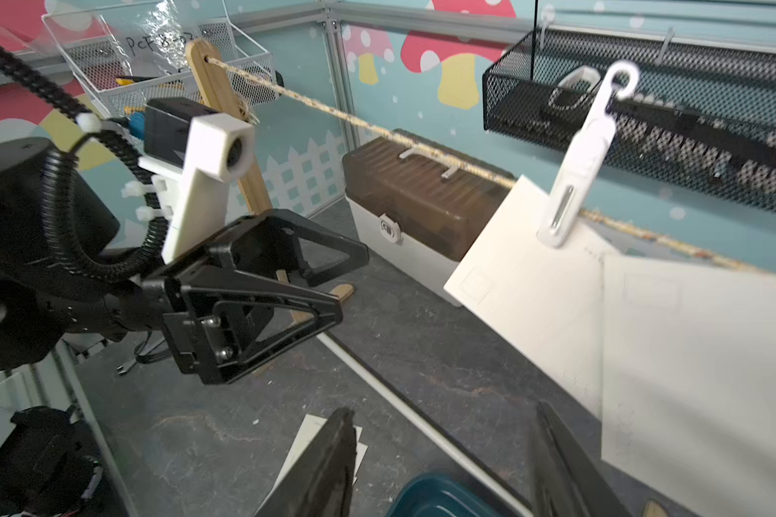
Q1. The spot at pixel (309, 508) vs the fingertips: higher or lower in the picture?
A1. In the picture, the spot at pixel (309, 508) appears lower than the fingertips.

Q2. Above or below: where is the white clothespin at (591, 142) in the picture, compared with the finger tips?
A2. The white clothespin at (591, 142) appears above the finger tips in the picture.

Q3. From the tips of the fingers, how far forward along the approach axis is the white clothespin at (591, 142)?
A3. 7.8cm.

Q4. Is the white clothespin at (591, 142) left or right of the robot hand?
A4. Looks like right.

